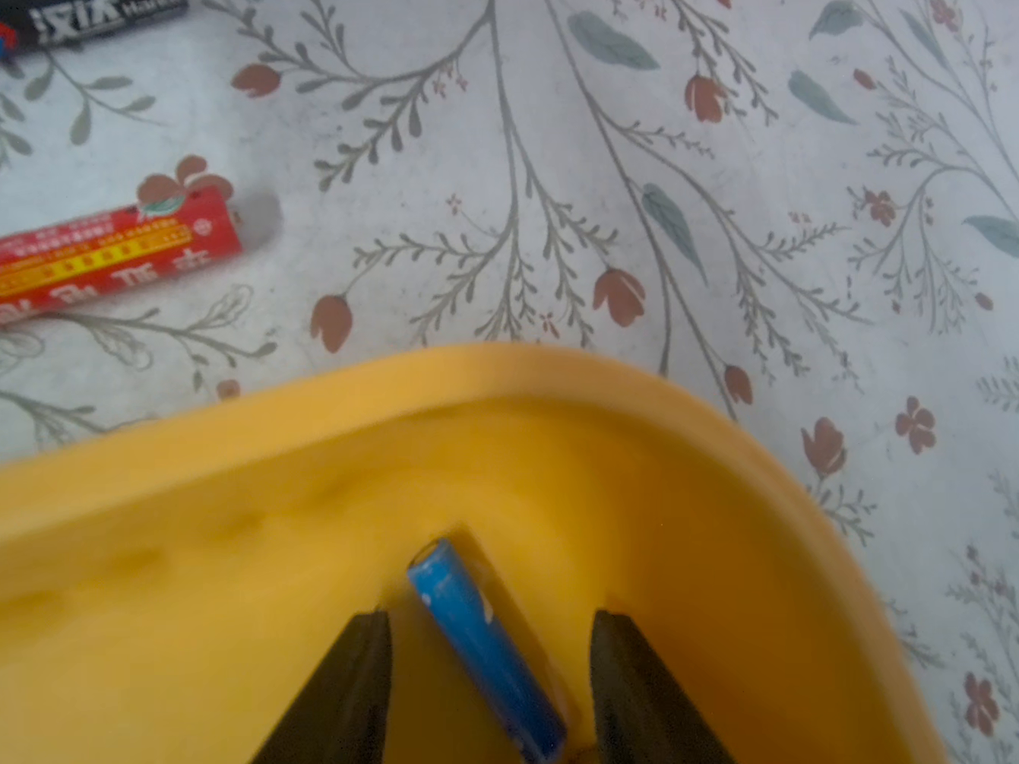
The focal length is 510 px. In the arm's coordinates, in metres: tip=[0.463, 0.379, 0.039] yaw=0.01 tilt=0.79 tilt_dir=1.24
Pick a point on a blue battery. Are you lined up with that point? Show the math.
Blue battery: pixel (446, 588)
Spot straight below the gripper: (481, 638)
Error right in the image ≈ -0.008 m
Error up in the image ≈ 0.009 m
Image right, in the arm's axes = (cos(yaw), sin(yaw)) = (cos(0.01), sin(0.01)) = (1.000, 0.010)
Image up, in the arm's axes = (-sin(yaw), cos(yaw)) = (-0.010, 1.000)
Move = error right × image right + error up × image up = -0.008 × (1.000, 0.010) + 0.009 × (-0.010, 1.000) = (-0.008, 0.009) m
Goal = tip + move = (0.463, 0.379) + (-0.008, 0.009) = (0.455, 0.388) m
Distance to move = √((-0.008)² + 0.009²) = 0.012 m
Lined up (within 0.02 m)? 0.012 < 0.02, so yes
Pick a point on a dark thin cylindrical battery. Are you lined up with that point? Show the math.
Dark thin cylindrical battery: pixel (87, 1)
Spot straight below the gripper: (481, 638)
Error right in the image ≈ -0.088 m
Error up in the image ≈ 0.118 m
Image right, in the arm's axes = (cos(yaw), sin(yaw)) = (cos(0.01), sin(0.01)) = (1.000, 0.010)
Image up, in the arm's axes = (-sin(yaw), cos(yaw)) = (-0.010, 1.000)
Move = error right × image right + error up × image up = -0.088 × (1.000, 0.010) + 0.118 × (-0.010, 1.000) = (-0.089, 0.117) m
Goal = tip + move = (0.463, 0.379) + (-0.089, 0.117) = (0.374, 0.496) m
Distance to move = √((-0.089)² + 0.117²) = 0.147 m
Lined up (within 0.02 m)? 0.147 ≥ 0.02, so no
